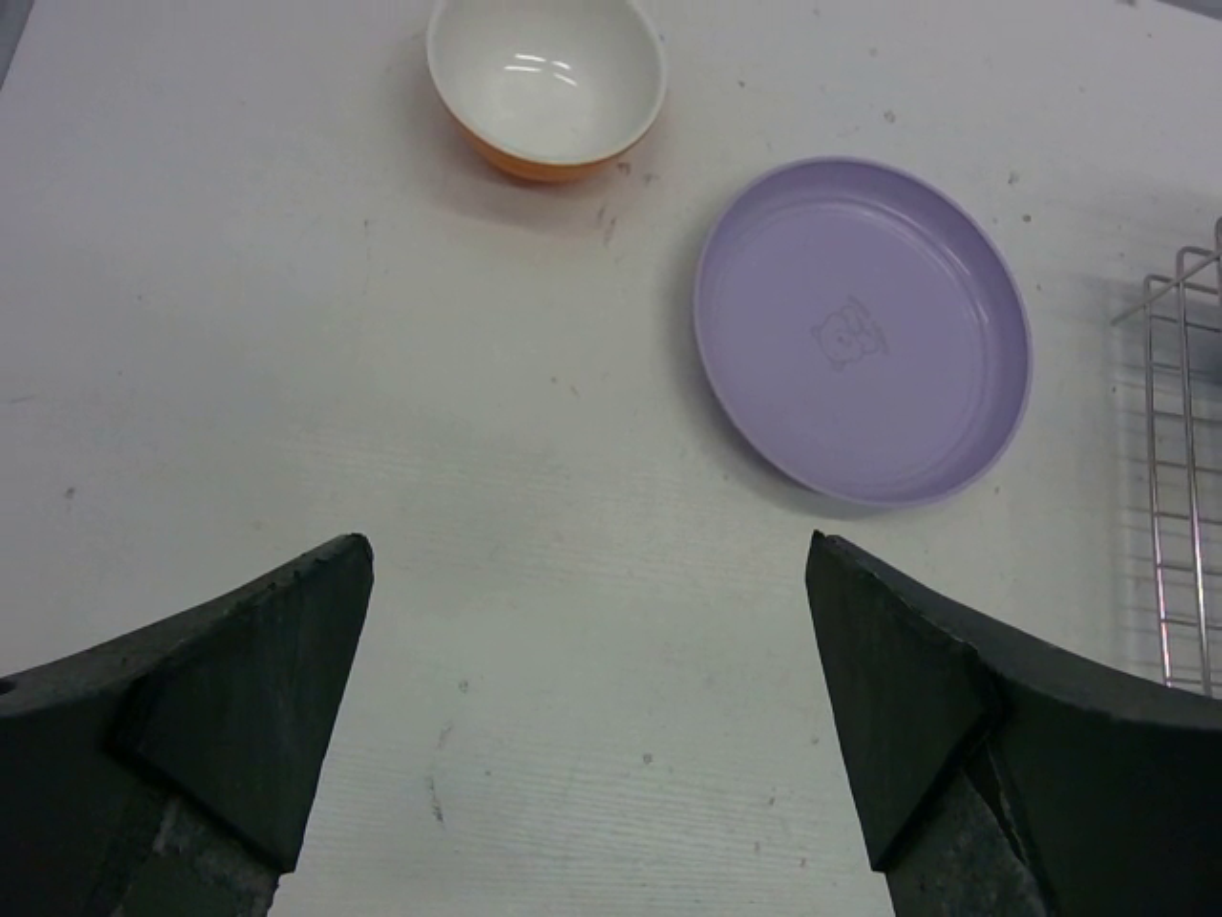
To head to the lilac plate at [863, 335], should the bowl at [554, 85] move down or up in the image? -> down
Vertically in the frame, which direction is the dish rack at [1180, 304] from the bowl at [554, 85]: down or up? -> down
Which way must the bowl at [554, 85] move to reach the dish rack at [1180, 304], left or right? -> right
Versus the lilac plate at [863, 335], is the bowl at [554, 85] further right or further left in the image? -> left
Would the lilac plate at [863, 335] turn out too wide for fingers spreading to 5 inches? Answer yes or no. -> yes
